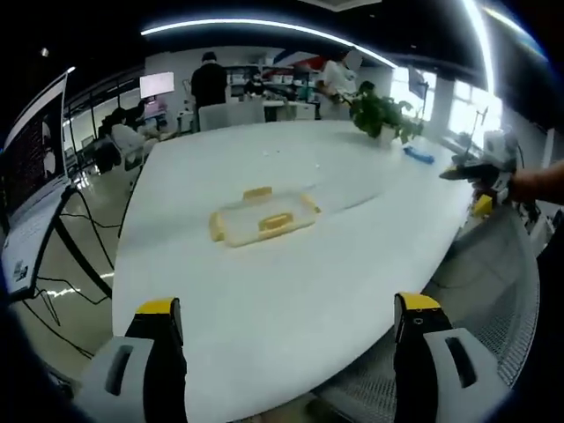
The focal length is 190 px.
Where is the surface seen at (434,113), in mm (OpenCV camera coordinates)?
(3777, -2540, 3191)

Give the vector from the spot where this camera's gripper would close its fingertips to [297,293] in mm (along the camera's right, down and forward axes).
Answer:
(15, 56, 105)

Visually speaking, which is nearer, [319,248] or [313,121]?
[319,248]

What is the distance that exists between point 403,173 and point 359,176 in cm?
22.6

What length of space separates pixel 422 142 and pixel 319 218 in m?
1.553

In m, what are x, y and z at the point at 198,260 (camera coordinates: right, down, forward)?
(-0.138, 0.076, 0.261)

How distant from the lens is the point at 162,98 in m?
2.010

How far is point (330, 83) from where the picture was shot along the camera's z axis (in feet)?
4.433

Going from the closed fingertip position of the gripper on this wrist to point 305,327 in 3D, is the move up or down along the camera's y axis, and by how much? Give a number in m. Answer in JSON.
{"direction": "down", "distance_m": 0.087}

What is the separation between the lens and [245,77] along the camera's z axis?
13.134 ft

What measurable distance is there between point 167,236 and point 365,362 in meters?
0.368

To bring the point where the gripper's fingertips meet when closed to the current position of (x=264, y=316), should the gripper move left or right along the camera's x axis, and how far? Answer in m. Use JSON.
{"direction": "left", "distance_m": 0.025}

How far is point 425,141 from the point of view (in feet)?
4.328

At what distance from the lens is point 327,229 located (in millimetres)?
332

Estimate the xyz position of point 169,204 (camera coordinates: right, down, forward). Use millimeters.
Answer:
(-277, -18, 376)

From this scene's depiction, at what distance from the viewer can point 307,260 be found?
27.5cm

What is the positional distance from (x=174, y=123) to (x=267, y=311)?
464.3cm

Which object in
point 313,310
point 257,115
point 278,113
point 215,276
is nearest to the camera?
point 313,310

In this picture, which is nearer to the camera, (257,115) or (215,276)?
(215,276)

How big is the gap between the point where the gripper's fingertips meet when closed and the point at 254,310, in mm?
116

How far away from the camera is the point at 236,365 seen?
147mm

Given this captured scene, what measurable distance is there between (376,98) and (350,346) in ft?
3.270

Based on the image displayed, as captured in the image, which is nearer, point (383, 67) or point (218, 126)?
point (218, 126)

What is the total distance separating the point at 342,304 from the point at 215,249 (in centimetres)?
20.7

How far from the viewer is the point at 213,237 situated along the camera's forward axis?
299mm

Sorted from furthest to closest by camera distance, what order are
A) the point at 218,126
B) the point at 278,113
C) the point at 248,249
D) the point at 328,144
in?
the point at 278,113
the point at 218,126
the point at 328,144
the point at 248,249

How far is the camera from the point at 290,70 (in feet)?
13.879
